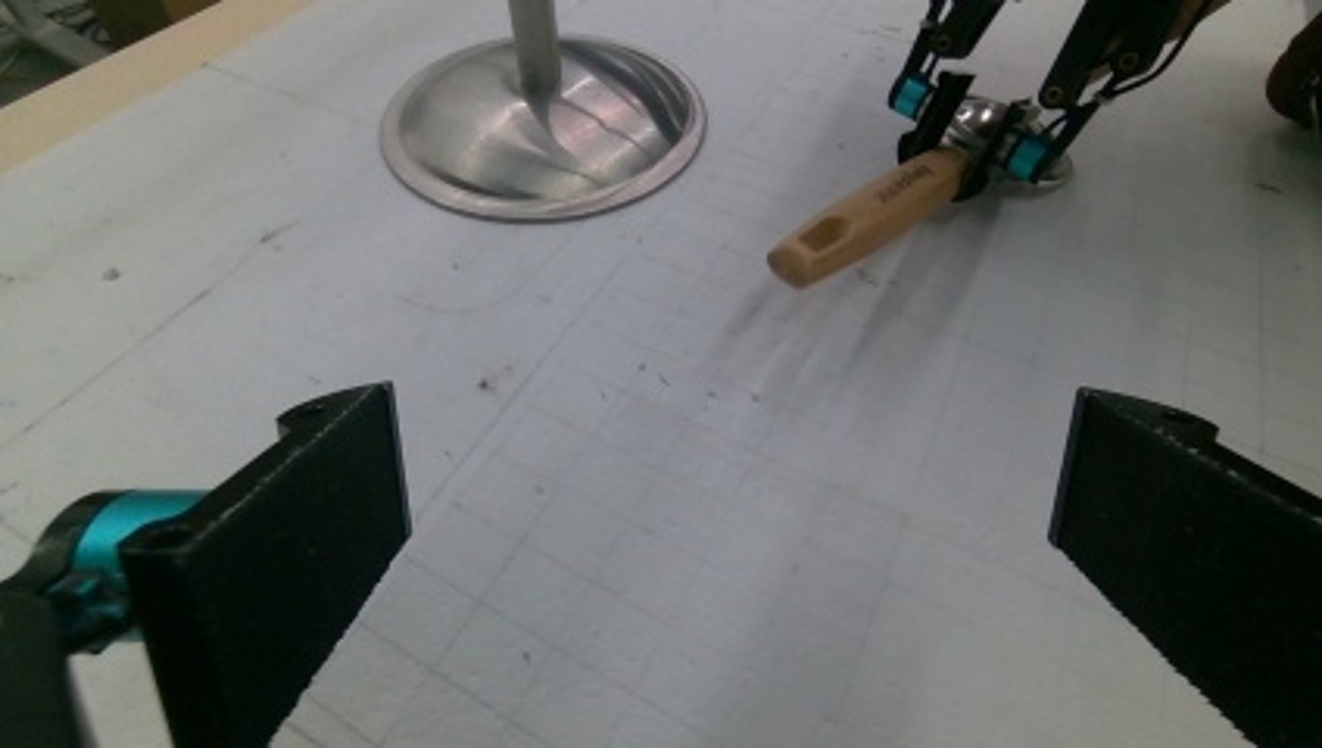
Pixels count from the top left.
the wooden handle @ (x=852, y=229) vs the round metal disc @ (x=512, y=157) closest: The wooden handle.
grip width for the wooden handle @ (x=852, y=229): 21 mm.
